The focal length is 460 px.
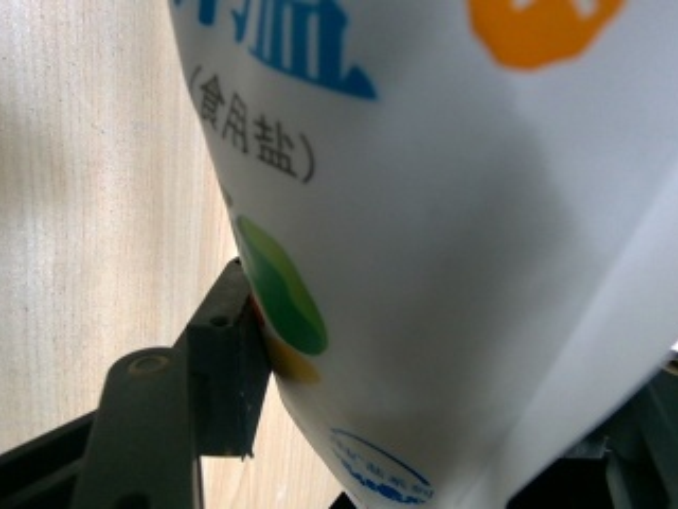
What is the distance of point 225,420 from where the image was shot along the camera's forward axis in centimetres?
8.0

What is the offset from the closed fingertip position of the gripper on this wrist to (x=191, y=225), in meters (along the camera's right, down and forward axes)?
(-0.073, -0.019, 0.087)

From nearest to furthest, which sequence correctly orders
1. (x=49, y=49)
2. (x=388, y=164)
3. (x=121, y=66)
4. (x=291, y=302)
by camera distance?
(x=388, y=164), (x=291, y=302), (x=49, y=49), (x=121, y=66)

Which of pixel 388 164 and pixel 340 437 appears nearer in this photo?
pixel 388 164

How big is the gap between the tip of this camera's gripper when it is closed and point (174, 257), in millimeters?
115

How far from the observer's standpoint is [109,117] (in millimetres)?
156

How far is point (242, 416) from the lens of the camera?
80 millimetres

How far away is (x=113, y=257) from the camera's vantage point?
6.72 inches

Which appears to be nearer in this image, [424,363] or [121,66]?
[424,363]

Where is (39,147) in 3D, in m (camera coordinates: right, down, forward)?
(-0.091, -0.033, 0.140)

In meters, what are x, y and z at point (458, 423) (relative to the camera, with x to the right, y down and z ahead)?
(0.018, 0.026, 0.070)

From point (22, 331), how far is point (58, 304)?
13 millimetres

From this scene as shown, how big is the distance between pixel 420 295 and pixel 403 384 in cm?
1.8

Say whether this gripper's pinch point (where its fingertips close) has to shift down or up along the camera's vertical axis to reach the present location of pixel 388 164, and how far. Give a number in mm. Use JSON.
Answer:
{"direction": "up", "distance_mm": 16}

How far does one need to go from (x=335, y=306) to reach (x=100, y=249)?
132 mm

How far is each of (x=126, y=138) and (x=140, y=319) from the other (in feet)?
0.24

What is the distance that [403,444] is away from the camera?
76mm

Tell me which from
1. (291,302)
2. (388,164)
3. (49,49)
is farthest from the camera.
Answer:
(49,49)

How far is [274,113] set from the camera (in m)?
0.05

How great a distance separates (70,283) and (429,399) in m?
0.14

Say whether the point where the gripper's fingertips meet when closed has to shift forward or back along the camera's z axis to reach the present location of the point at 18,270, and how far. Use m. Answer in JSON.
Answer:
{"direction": "forward", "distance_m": 0.031}

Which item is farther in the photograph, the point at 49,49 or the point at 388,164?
the point at 49,49

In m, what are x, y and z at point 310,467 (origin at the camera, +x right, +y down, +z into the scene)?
(-0.022, 0.169, 0.365)

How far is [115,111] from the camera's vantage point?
15.8 cm

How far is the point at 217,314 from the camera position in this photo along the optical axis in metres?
0.08

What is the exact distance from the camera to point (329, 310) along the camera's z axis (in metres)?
0.07
